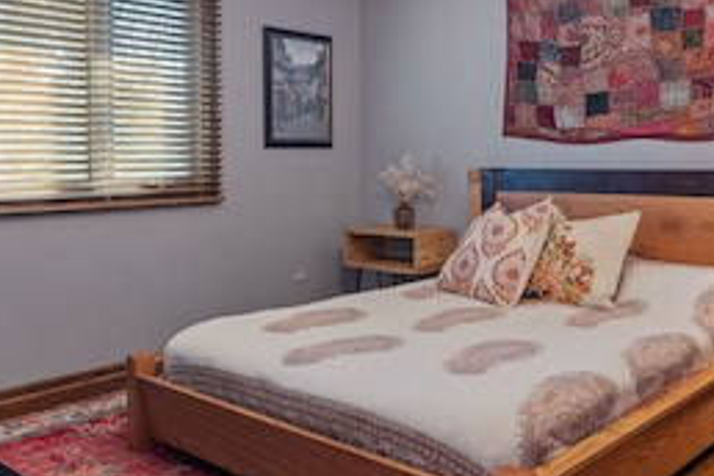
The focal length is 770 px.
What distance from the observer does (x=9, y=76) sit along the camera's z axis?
3428 mm

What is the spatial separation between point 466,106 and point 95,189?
7.08 ft

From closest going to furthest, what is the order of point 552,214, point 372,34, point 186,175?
point 552,214, point 186,175, point 372,34

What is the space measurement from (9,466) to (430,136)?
2.88m

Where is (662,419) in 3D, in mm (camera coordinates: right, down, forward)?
(940, 539, 2411)

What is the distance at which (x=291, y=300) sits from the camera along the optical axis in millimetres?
4773

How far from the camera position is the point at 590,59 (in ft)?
12.9

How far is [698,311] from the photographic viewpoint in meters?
3.04

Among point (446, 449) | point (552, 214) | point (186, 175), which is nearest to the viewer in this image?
point (446, 449)

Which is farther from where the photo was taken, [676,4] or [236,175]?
[236,175]

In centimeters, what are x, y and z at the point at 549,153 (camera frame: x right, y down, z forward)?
(107, -49, 420)

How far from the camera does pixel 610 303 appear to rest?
316cm

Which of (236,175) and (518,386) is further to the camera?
(236,175)

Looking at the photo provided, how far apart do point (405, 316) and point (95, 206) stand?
1.68 metres

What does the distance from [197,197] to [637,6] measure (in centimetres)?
252

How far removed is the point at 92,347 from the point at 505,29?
278cm

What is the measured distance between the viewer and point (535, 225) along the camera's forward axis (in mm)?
3441

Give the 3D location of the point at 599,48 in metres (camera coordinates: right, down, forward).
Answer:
(1.28, -1.01, 3.89)

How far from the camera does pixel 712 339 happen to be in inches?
115

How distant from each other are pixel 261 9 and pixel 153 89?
0.88m

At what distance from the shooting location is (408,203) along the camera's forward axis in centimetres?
474

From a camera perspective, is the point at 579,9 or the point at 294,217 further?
the point at 294,217

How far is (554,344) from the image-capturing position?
8.64ft
